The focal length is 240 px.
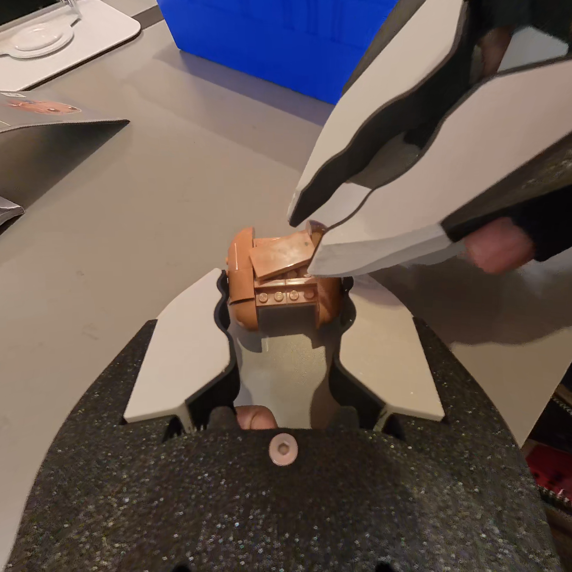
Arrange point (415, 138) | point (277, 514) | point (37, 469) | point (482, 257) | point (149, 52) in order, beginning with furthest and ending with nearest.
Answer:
point (149, 52) > point (37, 469) > point (415, 138) > point (482, 257) > point (277, 514)

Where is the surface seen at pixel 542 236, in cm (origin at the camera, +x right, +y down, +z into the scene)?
(6.8, -1.3, 6.3)

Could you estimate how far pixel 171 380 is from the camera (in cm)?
6.8

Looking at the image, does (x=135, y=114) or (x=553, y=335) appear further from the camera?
(x=135, y=114)

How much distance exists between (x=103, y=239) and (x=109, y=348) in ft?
0.299

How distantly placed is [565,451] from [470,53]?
198 mm

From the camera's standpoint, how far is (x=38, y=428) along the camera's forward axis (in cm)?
14.2

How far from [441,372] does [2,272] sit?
0.292 m

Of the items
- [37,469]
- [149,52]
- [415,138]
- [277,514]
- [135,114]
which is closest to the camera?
[277,514]

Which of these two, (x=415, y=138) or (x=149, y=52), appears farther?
(x=149, y=52)

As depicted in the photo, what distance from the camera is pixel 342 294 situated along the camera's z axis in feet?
0.415

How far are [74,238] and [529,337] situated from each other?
33.4cm

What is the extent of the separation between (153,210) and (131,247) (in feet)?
0.122

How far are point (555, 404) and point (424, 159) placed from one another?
0.175 m

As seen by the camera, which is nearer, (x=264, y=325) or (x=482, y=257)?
(x=482, y=257)

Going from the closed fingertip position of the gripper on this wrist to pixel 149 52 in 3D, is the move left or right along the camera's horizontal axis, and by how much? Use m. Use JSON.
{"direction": "left", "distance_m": 0.173}

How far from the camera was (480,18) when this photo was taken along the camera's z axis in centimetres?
7.6

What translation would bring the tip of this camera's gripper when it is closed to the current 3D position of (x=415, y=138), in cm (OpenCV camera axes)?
(5.9, -5.7, -3.6)

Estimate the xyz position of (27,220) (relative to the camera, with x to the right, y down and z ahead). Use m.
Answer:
(-0.222, -0.057, 0.206)

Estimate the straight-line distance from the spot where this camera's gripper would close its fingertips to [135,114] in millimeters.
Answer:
261

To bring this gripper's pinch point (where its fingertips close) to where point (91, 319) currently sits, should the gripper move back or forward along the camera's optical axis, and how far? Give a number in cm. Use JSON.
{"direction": "forward", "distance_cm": 2.4}

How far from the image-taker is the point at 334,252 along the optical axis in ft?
0.307

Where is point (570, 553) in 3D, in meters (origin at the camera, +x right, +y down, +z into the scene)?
(0.121, 0.113, 0.102)

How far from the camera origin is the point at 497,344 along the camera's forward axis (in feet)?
0.483

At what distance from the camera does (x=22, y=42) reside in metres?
0.307

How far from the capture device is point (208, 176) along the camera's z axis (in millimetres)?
216

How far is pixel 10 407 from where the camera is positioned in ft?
0.484
